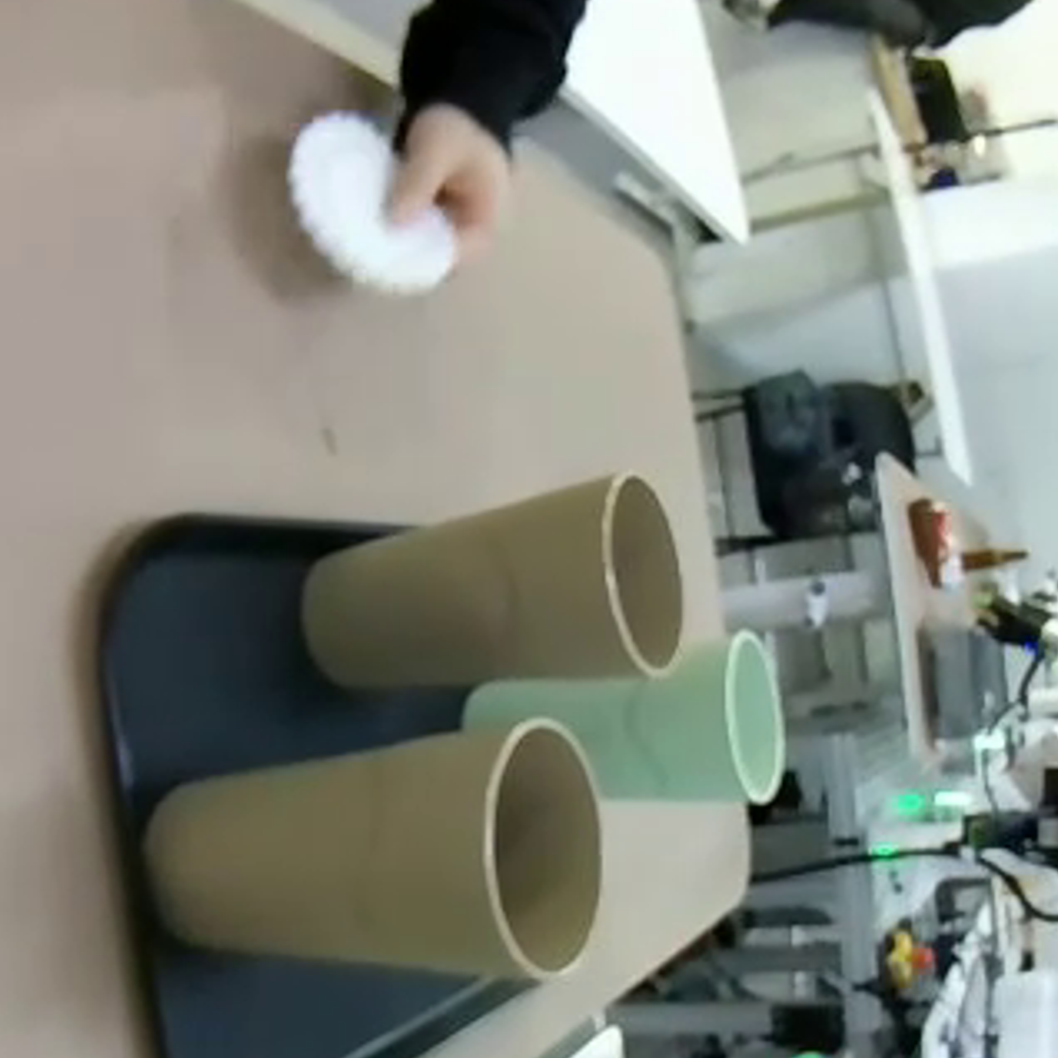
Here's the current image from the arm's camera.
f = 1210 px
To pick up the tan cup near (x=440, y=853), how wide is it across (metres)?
Somewhere near 0.070m.

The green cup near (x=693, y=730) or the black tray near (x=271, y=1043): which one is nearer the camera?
The black tray is closer to the camera.

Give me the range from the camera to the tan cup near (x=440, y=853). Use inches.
That's 14.3in.

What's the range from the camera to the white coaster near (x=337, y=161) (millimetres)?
It's about 566mm away.

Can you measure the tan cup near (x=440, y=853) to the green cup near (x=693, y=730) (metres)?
I get 0.262m.

